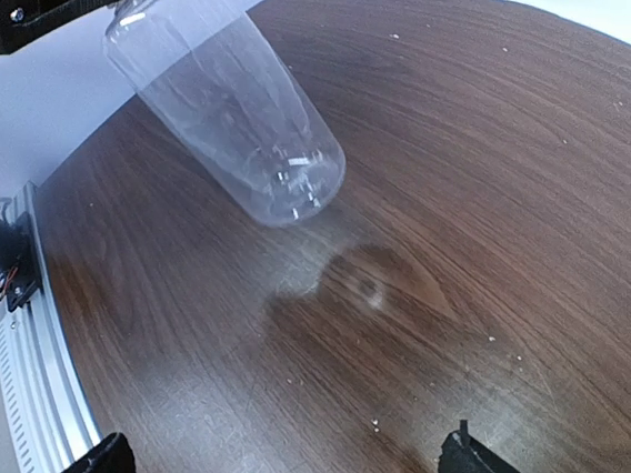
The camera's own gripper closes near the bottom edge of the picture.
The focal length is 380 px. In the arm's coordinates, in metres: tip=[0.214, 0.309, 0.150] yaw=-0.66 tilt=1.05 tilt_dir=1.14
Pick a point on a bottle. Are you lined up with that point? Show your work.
Bottle: pixel (192, 53)
Going straight down, the gripper lands at: (371, 468)
Error right in the picture ≈ -0.019 m
Error up in the picture ≈ 0.141 m
Picture right, in the arm's axes = (cos(yaw), sin(yaw)) = (cos(-0.66), sin(-0.66)) = (0.790, -0.613)
Picture up, in the arm's axes = (-sin(yaw), cos(yaw)) = (0.613, 0.790)
Move = error right · picture right + error up · picture up = -0.019 · (0.790, -0.613) + 0.141 · (0.613, 0.790) = (0.071, 0.123) m
New position = tip + move = (0.214, 0.309) + (0.071, 0.123) = (0.285, 0.432) m
Length of the move = √(0.071² + 0.123²) = 0.142 m
Lined up (within 0.02 m)? 0.142 ≥ 0.02, so no
